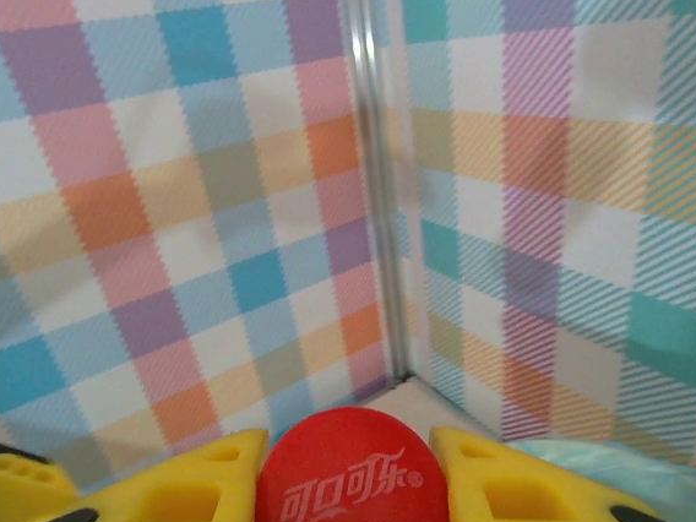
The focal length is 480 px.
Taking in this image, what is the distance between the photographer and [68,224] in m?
0.60

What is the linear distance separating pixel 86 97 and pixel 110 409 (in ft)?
1.44

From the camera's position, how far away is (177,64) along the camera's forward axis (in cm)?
62.0

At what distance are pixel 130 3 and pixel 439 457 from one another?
66.2cm

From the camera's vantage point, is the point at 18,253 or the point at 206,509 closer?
the point at 206,509

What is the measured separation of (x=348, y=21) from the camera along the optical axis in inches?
28.40

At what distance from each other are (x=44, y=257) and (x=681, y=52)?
712mm

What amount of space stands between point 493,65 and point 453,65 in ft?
0.21

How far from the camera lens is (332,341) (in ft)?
2.94

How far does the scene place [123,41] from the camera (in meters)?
0.58

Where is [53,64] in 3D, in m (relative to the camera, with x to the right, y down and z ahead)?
(-0.339, -0.227, 0.552)

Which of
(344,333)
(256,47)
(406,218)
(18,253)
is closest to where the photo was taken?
(18,253)

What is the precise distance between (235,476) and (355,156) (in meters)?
0.76

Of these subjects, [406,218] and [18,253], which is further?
[406,218]

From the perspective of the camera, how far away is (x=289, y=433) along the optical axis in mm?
77

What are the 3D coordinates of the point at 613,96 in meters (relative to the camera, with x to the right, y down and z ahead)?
(0.255, -0.159, 0.467)

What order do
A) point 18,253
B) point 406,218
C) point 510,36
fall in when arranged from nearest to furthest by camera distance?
point 510,36, point 18,253, point 406,218

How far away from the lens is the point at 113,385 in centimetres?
69.4

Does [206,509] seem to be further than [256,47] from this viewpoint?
No

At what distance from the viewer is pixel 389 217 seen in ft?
2.77

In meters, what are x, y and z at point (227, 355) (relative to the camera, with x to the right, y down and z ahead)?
(-0.198, 0.156, 0.783)

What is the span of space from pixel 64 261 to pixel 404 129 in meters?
0.52

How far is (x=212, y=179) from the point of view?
2.255 feet
